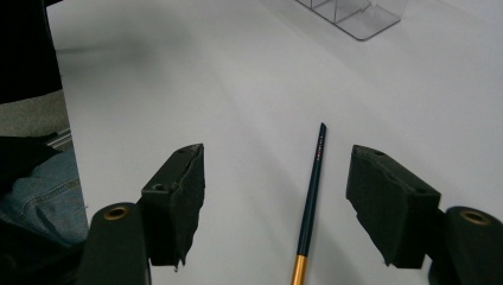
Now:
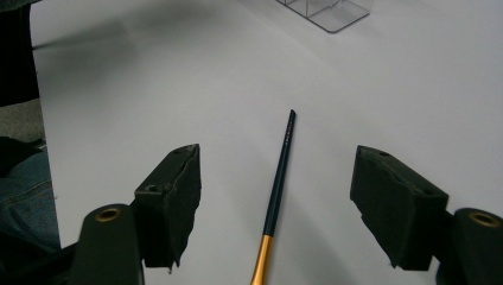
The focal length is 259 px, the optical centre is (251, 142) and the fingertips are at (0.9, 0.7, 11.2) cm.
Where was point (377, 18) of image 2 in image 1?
[408, 25]
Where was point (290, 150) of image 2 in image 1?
[321, 167]
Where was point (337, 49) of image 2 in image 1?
[366, 58]
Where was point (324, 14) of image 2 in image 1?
[353, 21]
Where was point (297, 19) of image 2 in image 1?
[324, 25]
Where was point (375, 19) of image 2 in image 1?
[406, 26]
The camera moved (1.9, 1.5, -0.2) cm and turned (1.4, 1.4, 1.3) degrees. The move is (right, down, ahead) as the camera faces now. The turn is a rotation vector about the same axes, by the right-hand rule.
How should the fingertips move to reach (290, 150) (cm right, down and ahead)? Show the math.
Same point in image 1: (321, 167)
Lens distortion: small
Without the rotation = (321, 167) rotated by (-1.4, -1.4, -1.3) degrees = (315, 172)
Shift in x = 315 - 290 = 25 px
Pixels from centre = 315 - 251 = 64 px
Depth = (focal length * move right - pixels from centre * move ahead) / shift = (259 * 1.9 - 64 * (-0.2)) / 25 = (492.1 - (-12.8)) / 25 = 504.9 / 25 = 20.2 cm
Right of the camera = (x - centre x) * depth / focal length = (290 - 251) * 20.2 / 259 = 3.0 cm
Down from the camera = (y - centre y) * depth / focal length = (150 - 142) * 20.2 / 259 = 0.6 cm
From the fingertips = (right, down, depth) - fingertips = (3.0, 0.6, 20.2) - (0.9, 0.7, 11.2) = (2.1, -0.1, 9.0) cm
Is that point where the fingertips would close? no
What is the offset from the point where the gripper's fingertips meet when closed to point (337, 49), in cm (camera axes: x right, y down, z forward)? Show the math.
Same point in image 1: (366, 58)
Lens distortion: small
Without the rotation = (366, 58) rotated by (-1.4, -1.4, -1.3) degrees = (356, 63)
Shift in x = 356 - 337 = 19 px
Pixels from centre = 356 - 251 = 105 px
Depth = (focal length * move right - pixels from centre * move ahead) / shift = (259 * 1.9 - 105 * (-0.2)) / 19 = (492.1 - (-21)) / 19 = 513.1 / 19 = 27.0 cm
Right of the camera ≈ 9.1 cm
Down from the camera ≈ -9.8 cm
From the fingertips = (right, down, depth) - fingertips = (9.1, -9.8, 27.0) - (0.9, 0.7, 11.2) = (8.2, -10.5, 15.8) cm
Is that point where the fingertips would close? no
